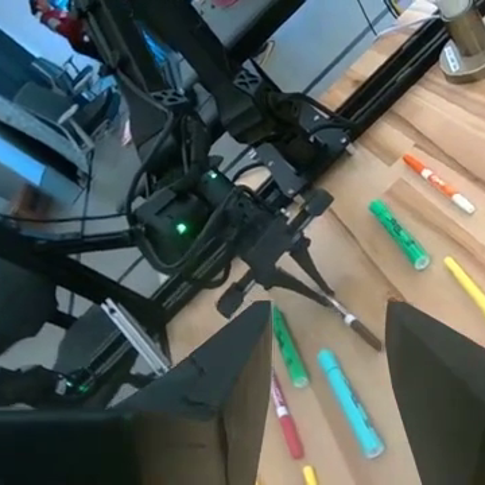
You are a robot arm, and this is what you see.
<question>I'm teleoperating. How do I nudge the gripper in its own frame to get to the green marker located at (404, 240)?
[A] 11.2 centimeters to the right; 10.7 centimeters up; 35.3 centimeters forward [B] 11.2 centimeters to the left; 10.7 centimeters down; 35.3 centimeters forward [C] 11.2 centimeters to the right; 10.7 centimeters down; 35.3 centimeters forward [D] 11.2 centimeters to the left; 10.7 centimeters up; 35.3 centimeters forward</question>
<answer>[C]</answer>
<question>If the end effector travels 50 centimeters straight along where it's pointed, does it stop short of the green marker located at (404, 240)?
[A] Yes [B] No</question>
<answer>[B]</answer>
